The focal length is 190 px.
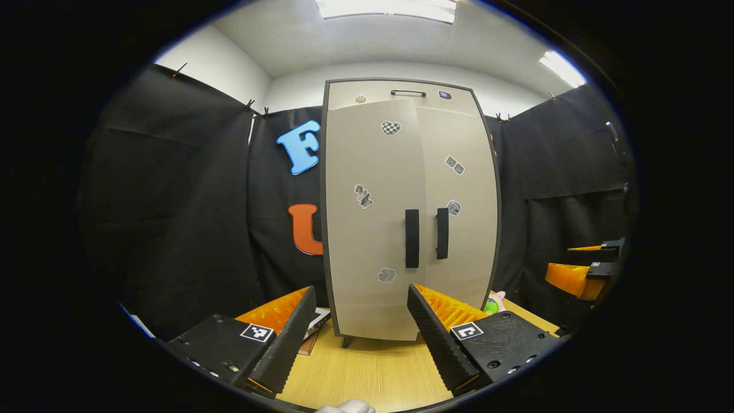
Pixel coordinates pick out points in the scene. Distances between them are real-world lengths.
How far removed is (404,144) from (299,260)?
90.9cm

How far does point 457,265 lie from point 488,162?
0.34m

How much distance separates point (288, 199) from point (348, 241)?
703mm

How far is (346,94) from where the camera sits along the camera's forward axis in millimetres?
462

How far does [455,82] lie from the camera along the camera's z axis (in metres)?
1.22

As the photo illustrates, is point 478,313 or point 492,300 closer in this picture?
point 478,313

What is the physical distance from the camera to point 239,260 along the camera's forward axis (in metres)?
0.79

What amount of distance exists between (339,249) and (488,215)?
1.372 feet

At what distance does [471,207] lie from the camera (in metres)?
0.43

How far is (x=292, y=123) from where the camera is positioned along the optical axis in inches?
38.08

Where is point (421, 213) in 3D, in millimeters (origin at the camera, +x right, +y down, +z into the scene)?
(121, 11, 387)

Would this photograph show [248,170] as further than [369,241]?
Yes

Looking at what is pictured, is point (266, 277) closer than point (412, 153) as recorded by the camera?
No

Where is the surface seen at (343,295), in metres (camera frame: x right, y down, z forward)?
(-0.060, 0.268, 0.450)

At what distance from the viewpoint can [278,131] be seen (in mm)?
968

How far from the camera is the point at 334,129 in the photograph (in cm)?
44.3

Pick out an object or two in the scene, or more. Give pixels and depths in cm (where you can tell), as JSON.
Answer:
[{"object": "tabletop", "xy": [373, 366]}, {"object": "shoe cabinet", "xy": [402, 172], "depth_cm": 39.5}]

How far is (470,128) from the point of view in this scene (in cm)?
42.8
